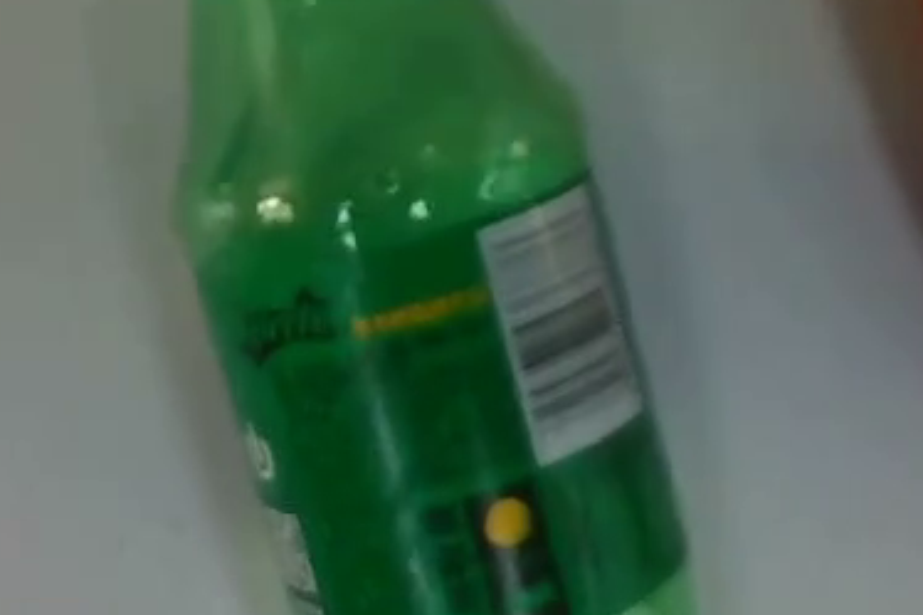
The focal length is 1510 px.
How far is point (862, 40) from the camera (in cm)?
26.7
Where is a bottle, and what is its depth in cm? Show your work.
Position in the image: (388, 216)
Opposite edges: (228, 380), (615, 280)
Size in pixels = sqrt((615 - 228)^2 + (380 - 280)^2) = 400 px
Actual size: about 5.7 cm
Distance = focal length * actual size / size in pixels = 1510 * 5.7 / 400 = 21.5 cm
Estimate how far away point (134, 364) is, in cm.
25.3
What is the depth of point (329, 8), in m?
0.215
